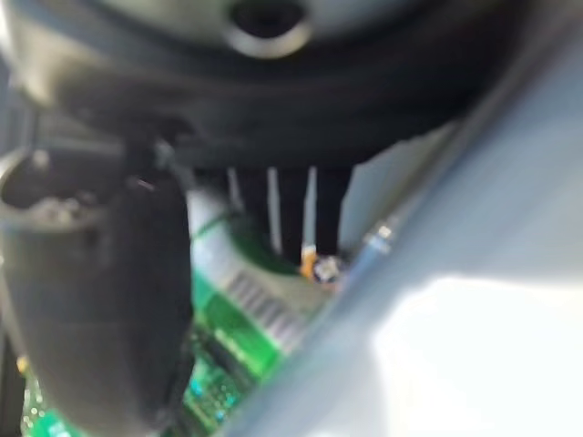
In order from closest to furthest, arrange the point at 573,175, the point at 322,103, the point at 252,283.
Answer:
the point at 573,175, the point at 322,103, the point at 252,283

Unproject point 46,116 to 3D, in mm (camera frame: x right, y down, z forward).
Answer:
(-55, -25, 61)

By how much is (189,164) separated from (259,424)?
0.07 m

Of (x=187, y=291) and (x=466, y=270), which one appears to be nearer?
(x=466, y=270)

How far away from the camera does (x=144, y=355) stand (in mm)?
68

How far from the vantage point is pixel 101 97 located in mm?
61

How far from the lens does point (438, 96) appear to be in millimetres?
65

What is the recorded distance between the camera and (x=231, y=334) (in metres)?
0.09

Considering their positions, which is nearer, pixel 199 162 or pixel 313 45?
pixel 313 45

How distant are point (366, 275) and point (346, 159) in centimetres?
3.5

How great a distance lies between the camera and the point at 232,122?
68 millimetres

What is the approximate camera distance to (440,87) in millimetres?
63

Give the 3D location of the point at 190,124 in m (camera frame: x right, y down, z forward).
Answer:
(-0.025, -0.026, 0.068)

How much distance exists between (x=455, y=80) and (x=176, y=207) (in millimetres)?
71

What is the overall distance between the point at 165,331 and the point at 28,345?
0.03 m

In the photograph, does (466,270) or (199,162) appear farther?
(199,162)

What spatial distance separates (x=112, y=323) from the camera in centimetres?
6.2

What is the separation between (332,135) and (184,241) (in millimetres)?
48

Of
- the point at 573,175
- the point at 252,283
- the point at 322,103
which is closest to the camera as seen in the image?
the point at 573,175

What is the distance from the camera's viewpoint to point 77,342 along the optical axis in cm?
6.2

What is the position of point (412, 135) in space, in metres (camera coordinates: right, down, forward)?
(0.033, -0.025, 0.074)

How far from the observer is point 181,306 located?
7.5 cm
